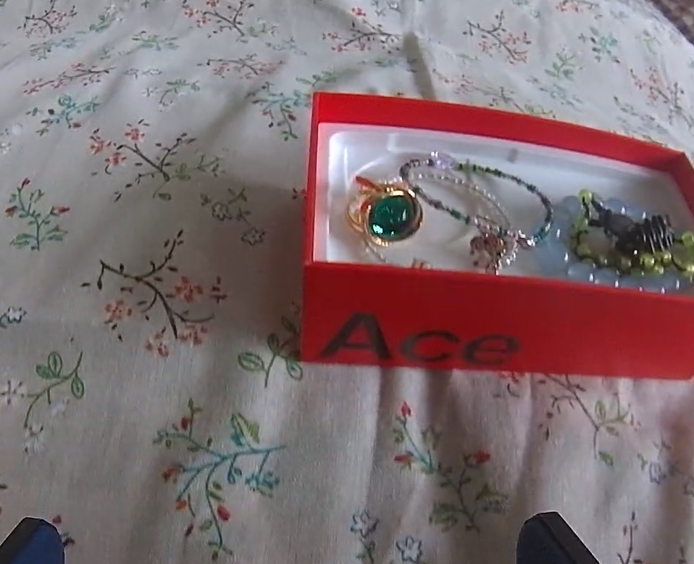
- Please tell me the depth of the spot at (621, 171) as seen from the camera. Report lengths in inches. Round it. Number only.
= 9
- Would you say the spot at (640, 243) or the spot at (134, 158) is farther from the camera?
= spot at (134, 158)
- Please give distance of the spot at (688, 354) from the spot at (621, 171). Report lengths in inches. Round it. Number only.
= 3
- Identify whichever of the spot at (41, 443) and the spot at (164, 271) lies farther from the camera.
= spot at (164, 271)
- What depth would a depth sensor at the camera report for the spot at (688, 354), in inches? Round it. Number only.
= 7
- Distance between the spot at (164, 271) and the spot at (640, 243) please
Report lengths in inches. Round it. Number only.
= 7
